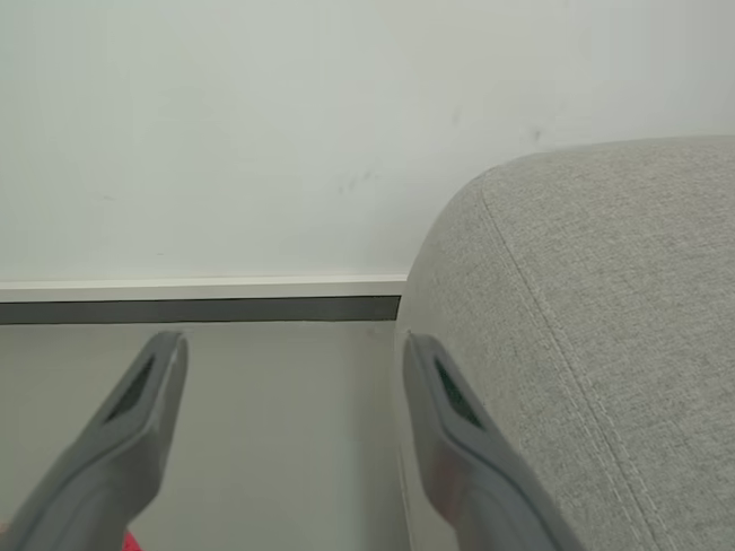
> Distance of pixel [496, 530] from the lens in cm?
6.9 centimeters
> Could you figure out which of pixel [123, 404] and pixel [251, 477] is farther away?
pixel [251, 477]
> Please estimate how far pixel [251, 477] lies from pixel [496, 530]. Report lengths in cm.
51.8 centimeters
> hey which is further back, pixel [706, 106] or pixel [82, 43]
pixel [706, 106]
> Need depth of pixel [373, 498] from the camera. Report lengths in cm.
52.8 centimeters
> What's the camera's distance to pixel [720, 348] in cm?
21.5 centimeters
